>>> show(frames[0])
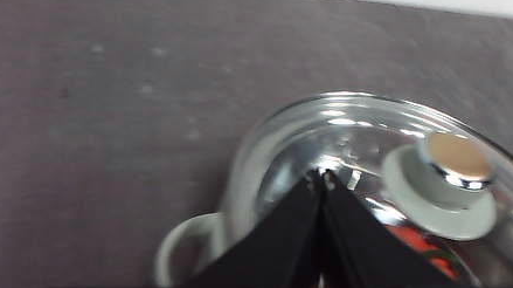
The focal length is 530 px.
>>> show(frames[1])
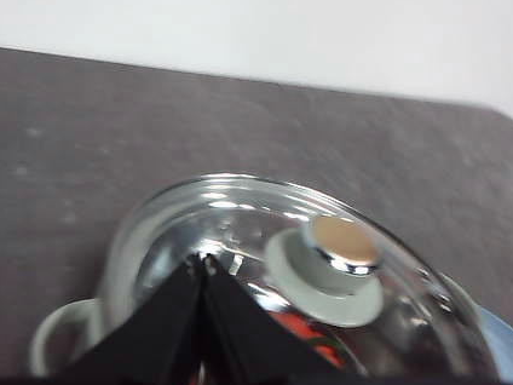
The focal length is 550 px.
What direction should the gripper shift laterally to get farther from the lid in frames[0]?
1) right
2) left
2) left
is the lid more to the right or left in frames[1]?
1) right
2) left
1) right
